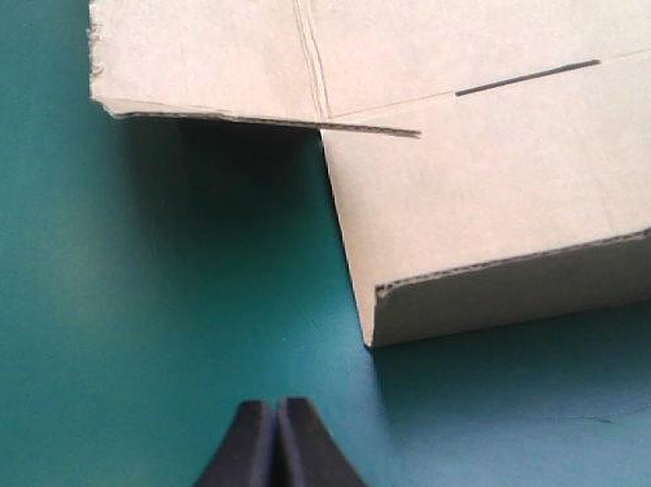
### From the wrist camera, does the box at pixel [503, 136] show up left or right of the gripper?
Right.

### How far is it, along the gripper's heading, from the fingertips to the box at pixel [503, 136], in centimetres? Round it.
16 centimetres.

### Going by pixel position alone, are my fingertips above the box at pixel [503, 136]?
No.

